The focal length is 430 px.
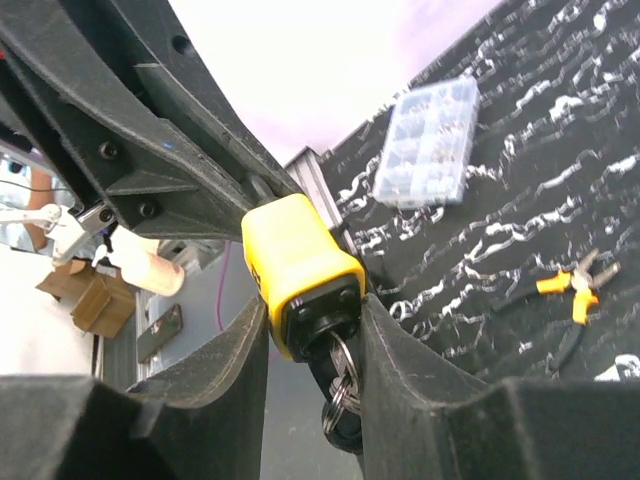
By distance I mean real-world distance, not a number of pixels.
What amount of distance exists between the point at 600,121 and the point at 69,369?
2.639 metres

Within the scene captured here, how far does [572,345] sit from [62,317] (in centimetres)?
272.4

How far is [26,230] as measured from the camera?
133.9 cm

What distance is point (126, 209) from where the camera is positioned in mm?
186

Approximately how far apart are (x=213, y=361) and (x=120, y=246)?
1.033 metres

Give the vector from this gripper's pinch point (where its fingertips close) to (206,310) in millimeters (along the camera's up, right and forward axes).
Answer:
(-126, -225, 739)

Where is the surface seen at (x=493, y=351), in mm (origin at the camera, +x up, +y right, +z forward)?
(-132, 206, 511)

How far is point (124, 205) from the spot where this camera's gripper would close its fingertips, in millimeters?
90

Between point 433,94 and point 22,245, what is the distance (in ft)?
4.286

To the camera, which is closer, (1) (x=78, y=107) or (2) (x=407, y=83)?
(1) (x=78, y=107)

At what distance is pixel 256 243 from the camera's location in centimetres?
12.3

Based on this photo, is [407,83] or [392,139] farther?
[407,83]

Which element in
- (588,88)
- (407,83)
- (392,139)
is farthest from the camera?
(407,83)

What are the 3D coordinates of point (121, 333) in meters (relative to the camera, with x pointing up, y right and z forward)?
(-0.546, -1.161, 2.515)

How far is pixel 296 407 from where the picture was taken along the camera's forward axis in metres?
0.653

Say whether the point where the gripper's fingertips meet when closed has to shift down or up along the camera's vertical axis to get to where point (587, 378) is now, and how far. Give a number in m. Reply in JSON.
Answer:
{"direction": "down", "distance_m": 0.124}

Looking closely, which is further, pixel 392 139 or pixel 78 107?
pixel 392 139

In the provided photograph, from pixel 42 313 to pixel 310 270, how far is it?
2.815 meters

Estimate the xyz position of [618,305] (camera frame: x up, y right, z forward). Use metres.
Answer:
(-0.069, 0.314, 0.451)

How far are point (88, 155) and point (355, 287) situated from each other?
0.401 feet

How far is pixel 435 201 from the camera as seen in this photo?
0.624 m

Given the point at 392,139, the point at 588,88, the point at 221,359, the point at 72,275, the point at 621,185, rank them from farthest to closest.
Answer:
the point at 72,275, the point at 392,139, the point at 588,88, the point at 621,185, the point at 221,359

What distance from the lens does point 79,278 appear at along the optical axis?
2.501m

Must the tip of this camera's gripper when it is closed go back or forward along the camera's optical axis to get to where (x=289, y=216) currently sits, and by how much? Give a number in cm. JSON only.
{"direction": "back", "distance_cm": 2.3}

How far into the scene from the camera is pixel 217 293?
88.9cm

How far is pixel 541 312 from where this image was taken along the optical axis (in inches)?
19.53

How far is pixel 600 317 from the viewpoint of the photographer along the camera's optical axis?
0.457 metres
